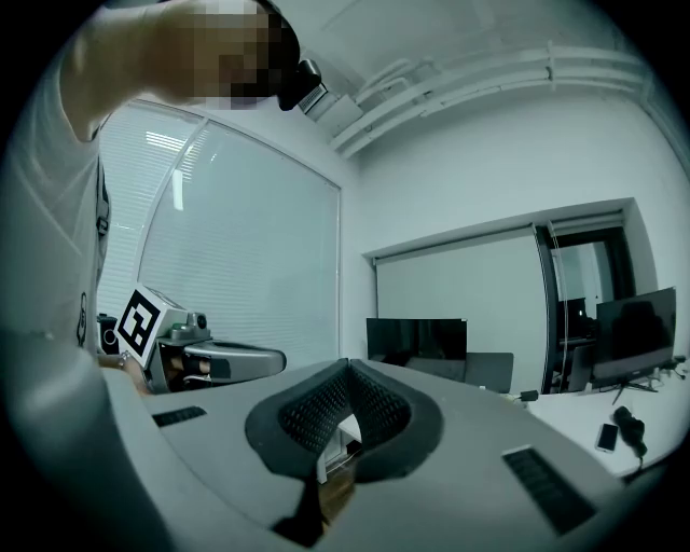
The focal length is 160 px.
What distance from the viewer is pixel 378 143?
65.37 inches

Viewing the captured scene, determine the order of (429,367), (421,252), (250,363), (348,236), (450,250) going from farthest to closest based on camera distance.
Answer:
(348,236) > (421,252) > (450,250) > (429,367) > (250,363)

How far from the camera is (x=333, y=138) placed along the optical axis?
1513 mm

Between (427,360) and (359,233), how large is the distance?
126.7 cm

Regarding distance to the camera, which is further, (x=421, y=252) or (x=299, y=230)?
(x=421, y=252)

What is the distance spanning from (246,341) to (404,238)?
4.426 ft

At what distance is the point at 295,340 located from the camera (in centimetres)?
104.0

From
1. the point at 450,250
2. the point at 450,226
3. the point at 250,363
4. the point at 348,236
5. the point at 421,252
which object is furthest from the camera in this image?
the point at 348,236

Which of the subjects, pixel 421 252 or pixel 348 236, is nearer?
pixel 421 252

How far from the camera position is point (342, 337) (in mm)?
1309

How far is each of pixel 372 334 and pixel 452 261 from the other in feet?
2.761

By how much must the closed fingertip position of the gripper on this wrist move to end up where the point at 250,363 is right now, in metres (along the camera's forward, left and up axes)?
(0.021, 0.082, -0.027)

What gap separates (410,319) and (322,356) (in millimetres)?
702

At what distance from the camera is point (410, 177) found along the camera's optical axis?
1.327 metres

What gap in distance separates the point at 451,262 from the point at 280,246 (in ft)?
4.175

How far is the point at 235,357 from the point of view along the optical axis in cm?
12.1

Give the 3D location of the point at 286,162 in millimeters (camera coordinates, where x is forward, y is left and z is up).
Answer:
(1104, 484, 915)

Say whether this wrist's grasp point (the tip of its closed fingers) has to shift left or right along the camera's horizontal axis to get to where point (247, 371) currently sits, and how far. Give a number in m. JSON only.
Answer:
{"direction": "left", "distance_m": 0.084}

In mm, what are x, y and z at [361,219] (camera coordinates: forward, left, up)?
(1662, -156, 605)

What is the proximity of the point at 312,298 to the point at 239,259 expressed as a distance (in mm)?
558

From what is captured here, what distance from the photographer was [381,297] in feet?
5.140

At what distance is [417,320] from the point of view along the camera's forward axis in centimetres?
94.8

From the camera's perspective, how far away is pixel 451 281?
113.9 cm

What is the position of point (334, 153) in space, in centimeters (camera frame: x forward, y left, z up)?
(152.1, 13.1, 133.4)

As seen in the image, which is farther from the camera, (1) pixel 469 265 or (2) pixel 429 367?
(1) pixel 469 265

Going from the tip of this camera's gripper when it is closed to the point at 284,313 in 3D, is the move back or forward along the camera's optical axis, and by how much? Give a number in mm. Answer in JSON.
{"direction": "forward", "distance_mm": 902}

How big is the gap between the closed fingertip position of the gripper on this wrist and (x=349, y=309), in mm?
1324
